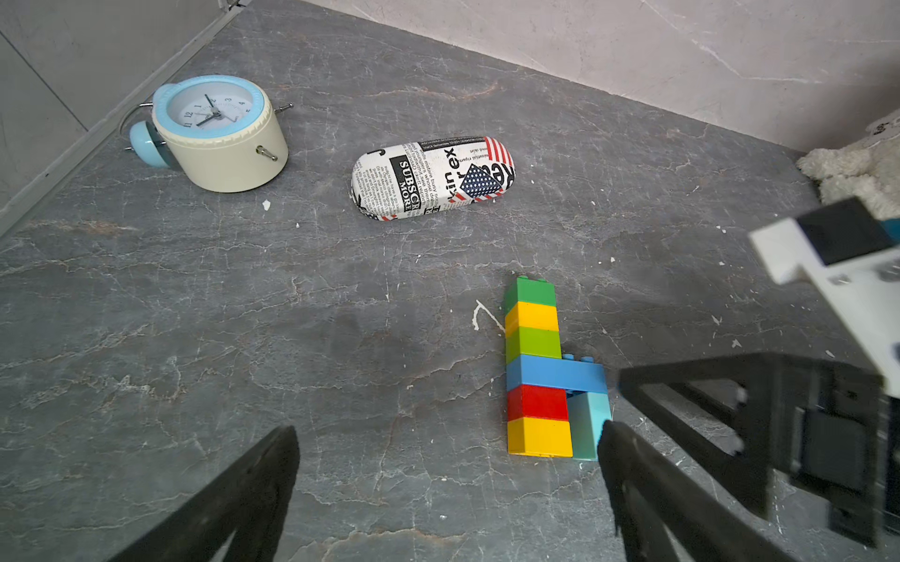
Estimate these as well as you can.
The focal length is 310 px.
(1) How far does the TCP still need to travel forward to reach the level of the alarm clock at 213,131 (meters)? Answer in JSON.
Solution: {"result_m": 0.191}
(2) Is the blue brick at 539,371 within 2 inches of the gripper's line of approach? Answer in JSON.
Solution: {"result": false}
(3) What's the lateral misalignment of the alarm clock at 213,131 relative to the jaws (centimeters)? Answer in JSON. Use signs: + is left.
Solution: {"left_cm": 17.6}
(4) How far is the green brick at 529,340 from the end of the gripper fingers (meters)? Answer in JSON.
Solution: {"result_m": 0.145}
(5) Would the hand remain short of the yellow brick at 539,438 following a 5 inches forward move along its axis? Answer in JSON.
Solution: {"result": false}
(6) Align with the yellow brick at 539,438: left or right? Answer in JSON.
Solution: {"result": "right"}
